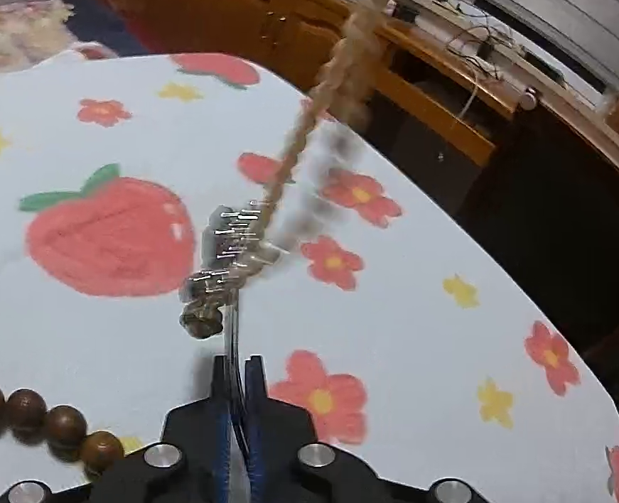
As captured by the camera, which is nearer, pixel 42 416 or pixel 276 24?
pixel 42 416

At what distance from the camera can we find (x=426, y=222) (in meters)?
0.298

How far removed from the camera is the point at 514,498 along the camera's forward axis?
6.64 inches

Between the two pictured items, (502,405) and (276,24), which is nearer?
(502,405)

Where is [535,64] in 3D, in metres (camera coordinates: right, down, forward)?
(0.800, -0.631, 1.263)

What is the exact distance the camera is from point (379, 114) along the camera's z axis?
4.457 ft

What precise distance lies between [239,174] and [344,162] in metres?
0.091

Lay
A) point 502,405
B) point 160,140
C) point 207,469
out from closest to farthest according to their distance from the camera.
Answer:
point 207,469 → point 502,405 → point 160,140

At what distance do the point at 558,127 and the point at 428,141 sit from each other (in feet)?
2.287

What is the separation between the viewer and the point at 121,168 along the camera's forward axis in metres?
0.210

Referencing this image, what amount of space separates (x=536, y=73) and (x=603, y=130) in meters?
0.288

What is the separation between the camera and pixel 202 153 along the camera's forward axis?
0.246 m

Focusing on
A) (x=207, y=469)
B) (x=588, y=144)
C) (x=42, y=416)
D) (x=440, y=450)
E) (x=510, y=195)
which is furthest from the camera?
(x=510, y=195)

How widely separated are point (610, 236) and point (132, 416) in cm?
75.4

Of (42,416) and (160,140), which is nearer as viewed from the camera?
(42,416)

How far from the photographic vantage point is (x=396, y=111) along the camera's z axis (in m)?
1.346

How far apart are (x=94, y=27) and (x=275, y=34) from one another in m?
0.588

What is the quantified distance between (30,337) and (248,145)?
0.603ft

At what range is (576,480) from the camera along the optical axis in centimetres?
19.3

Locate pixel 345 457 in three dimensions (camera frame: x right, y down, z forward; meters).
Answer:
(0.008, 0.040, 0.080)

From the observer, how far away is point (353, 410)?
169mm

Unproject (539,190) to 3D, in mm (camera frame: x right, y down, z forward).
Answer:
(404, -105, 684)

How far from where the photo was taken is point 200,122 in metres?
0.271
